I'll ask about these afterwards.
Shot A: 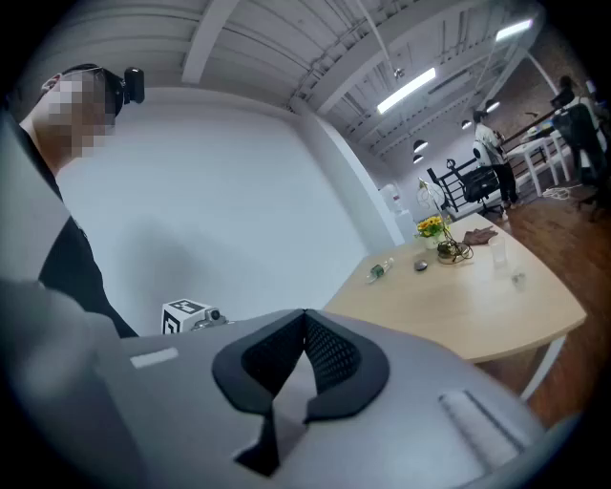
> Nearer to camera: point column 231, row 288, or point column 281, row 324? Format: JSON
{"answer": "point column 281, row 324"}
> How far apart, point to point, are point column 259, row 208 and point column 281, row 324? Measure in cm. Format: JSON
{"answer_cm": 84.0}
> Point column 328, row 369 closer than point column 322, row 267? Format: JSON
{"answer": true}
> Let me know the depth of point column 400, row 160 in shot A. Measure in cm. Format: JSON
{"answer_cm": 446.9}
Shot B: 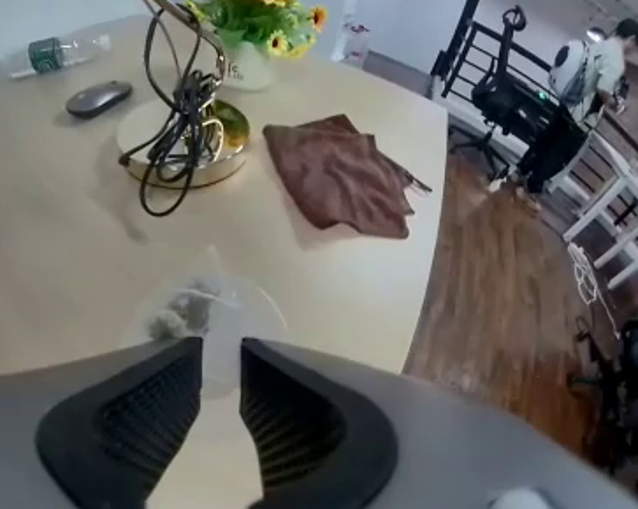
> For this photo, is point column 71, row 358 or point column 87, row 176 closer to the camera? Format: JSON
{"answer": "point column 71, row 358"}
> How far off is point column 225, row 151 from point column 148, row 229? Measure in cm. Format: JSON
{"answer_cm": 10.8}
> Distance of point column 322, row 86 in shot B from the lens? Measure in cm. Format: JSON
{"answer_cm": 42.3}
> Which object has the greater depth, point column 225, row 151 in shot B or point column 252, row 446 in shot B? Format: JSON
{"answer": "point column 225, row 151 in shot B"}
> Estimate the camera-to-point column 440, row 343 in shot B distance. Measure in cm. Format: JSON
{"answer_cm": 117.9}
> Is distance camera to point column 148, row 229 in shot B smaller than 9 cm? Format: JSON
{"answer": false}
